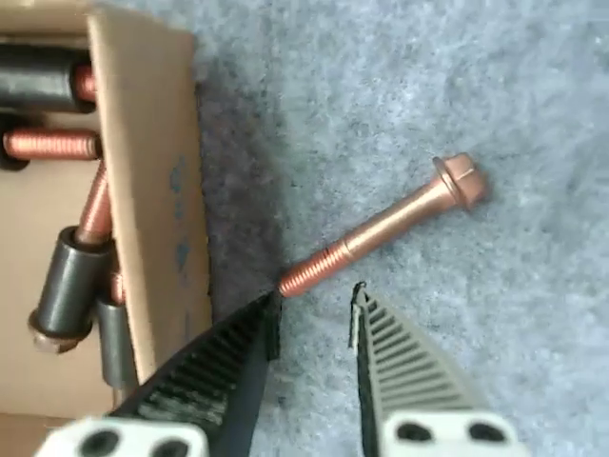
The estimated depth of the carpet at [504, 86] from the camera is 4.9in.
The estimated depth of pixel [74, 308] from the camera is 5.8in.
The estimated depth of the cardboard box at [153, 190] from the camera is 4.0in.
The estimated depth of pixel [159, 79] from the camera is 4.1in.
